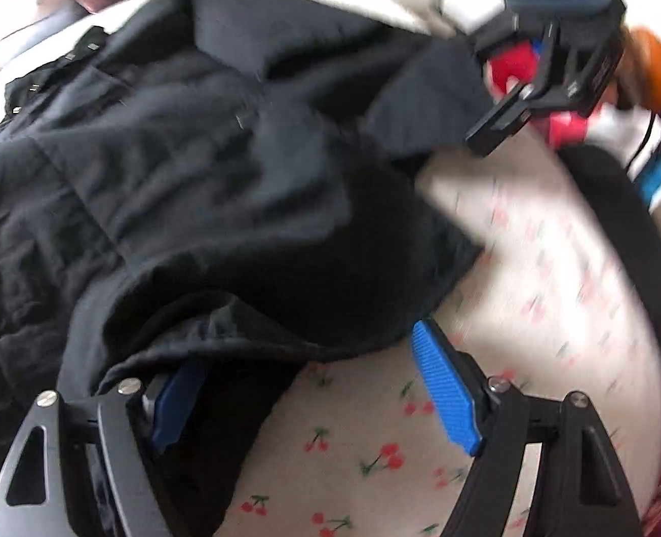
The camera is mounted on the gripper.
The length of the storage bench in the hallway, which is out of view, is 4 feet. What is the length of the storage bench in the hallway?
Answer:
The storage bench in the hallway is 4 feet long.
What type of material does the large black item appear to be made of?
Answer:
Woven fabric
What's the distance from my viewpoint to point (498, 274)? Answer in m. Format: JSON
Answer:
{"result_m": 0.185}
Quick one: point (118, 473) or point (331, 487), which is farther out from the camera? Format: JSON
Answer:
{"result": "point (331, 487)"}
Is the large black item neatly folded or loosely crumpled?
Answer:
Loosely crumpled
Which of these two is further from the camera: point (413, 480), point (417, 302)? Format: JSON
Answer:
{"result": "point (417, 302)"}
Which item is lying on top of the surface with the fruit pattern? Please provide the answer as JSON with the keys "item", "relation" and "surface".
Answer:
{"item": "black garment", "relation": "on", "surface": "cherry-print sheet"}
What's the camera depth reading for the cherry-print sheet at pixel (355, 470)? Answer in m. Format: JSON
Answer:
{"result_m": 0.114}
